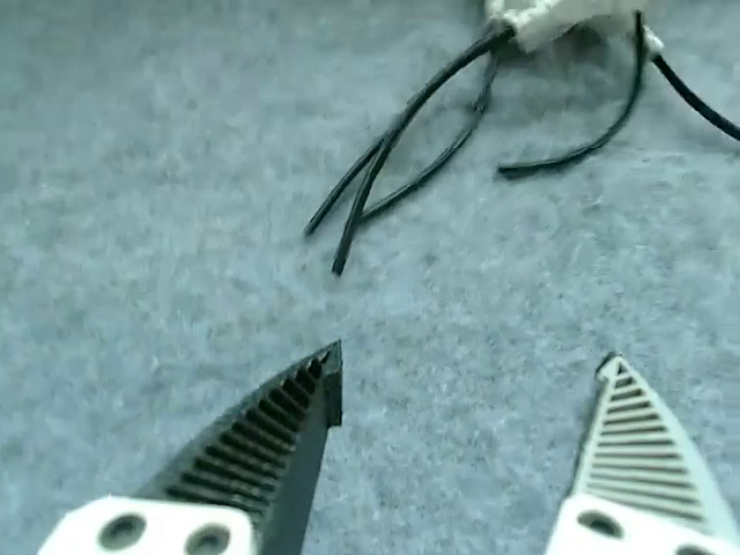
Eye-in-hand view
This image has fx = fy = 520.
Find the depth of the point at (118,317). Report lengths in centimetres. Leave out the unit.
18.1
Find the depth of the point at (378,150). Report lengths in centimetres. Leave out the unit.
20.5
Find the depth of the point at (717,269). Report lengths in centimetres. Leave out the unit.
19.8
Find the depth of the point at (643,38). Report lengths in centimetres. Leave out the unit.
23.0
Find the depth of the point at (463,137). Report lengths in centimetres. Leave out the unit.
21.0
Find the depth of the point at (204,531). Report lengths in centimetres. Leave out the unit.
7.2
